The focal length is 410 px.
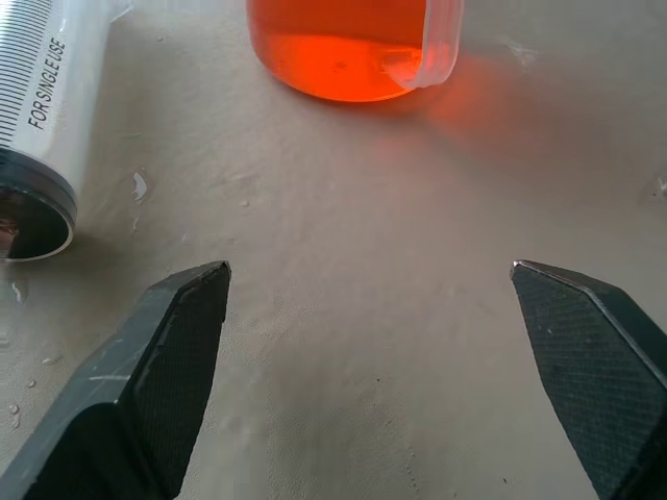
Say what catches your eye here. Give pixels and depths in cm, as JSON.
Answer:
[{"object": "syringe barrel", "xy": [48, 105], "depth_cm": 11.3}]

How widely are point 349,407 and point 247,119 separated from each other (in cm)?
10.3

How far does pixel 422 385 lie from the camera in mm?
113

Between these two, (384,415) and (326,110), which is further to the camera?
(326,110)

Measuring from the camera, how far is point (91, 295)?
0.117 metres

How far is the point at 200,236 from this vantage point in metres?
0.131

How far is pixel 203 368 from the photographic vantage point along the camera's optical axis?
0.079 m

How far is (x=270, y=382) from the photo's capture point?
0.112m

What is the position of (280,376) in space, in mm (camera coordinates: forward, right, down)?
(113, -14, 32)

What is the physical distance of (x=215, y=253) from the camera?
0.129 m

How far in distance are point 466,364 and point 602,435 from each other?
49 mm

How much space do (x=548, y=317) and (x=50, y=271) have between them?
0.417 feet

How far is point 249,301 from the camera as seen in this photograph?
0.399ft

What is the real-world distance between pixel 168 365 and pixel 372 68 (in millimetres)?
127

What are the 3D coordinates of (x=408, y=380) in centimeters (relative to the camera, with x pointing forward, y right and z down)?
(11.4, 2.1, 3.4)

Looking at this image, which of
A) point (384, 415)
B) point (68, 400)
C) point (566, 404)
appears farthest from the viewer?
point (384, 415)

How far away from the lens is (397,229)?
135 millimetres

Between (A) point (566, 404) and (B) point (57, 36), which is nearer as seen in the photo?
(A) point (566, 404)
